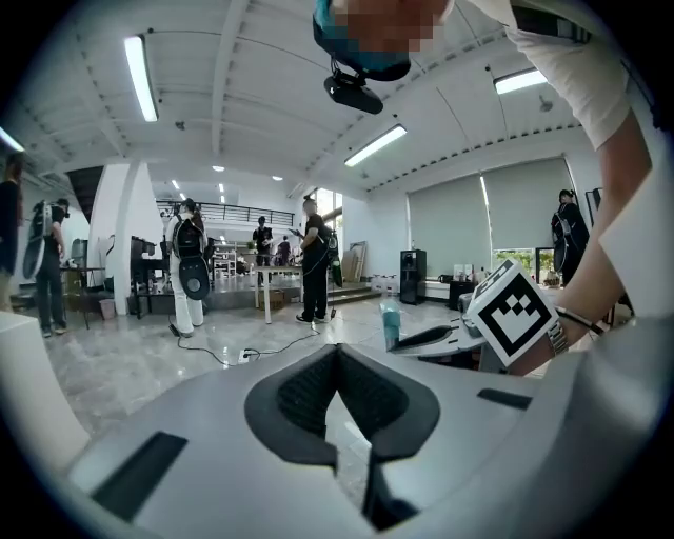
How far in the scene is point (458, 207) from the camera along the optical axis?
2.71 metres

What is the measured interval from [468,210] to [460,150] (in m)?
1.20

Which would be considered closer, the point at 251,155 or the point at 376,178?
the point at 251,155

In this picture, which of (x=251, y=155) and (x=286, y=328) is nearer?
(x=286, y=328)

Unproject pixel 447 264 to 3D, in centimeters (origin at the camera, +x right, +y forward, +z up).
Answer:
(229.8, 294.9, 9.3)

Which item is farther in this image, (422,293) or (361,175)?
(361,175)

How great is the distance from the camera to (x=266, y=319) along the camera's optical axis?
162.0 cm

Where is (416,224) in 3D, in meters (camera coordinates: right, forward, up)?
(1.882, 3.482, 1.059)

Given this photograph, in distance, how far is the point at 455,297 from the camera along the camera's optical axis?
7.798 ft

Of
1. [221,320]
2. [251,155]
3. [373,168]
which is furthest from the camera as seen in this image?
[373,168]

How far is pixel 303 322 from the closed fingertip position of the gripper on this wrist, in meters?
1.78

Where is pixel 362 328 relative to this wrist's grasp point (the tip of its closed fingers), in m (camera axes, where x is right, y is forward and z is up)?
(0.279, 1.603, -0.621)

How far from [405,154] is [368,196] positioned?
67.32 inches

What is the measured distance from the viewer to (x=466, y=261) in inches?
104.49

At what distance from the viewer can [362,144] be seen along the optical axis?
2.49 meters

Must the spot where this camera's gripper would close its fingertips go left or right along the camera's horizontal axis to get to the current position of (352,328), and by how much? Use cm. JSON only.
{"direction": "right", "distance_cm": 15.7}

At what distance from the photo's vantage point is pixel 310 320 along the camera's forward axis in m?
1.80

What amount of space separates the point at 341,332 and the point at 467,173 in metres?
3.77

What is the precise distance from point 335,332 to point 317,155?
3530mm

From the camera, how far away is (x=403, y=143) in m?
2.43

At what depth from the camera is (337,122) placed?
2087 millimetres

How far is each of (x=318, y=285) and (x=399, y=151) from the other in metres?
3.11

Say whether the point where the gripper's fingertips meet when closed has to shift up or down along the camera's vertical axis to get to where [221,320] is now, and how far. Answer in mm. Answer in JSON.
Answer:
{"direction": "down", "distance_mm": 514}

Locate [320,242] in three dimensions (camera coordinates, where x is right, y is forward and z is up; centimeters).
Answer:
(-19.2, 181.6, 30.8)

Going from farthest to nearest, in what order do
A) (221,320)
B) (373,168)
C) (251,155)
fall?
(373,168) → (251,155) → (221,320)

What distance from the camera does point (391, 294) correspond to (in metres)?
3.67

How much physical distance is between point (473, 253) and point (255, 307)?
12.826 ft
